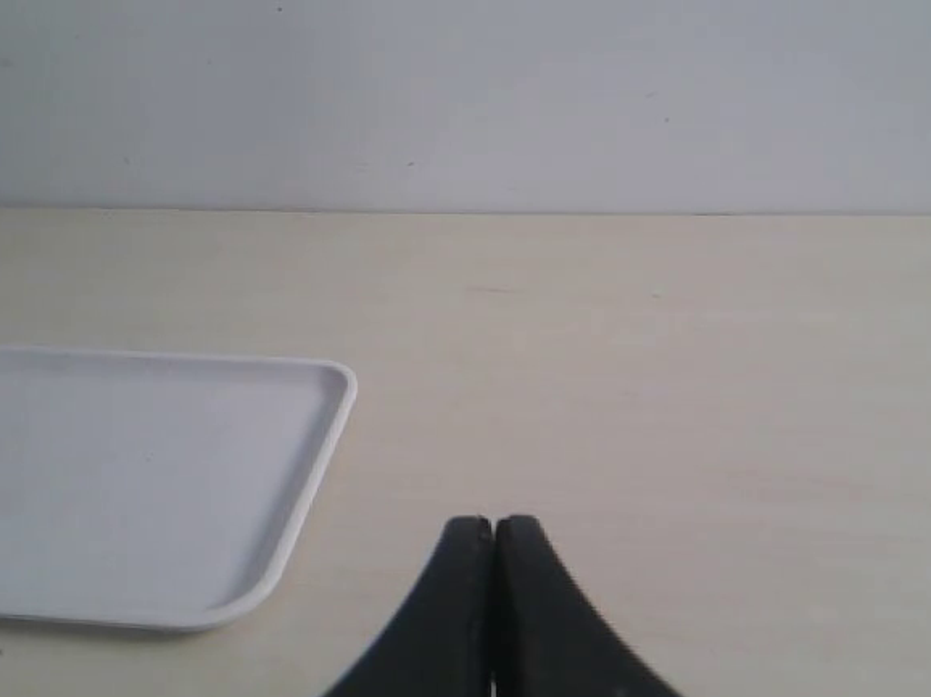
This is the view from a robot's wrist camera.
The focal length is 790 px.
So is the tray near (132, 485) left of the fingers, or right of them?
left
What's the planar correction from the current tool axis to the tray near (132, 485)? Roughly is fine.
left 17 cm, down 12 cm
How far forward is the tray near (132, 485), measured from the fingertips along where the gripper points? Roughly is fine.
about 25 cm
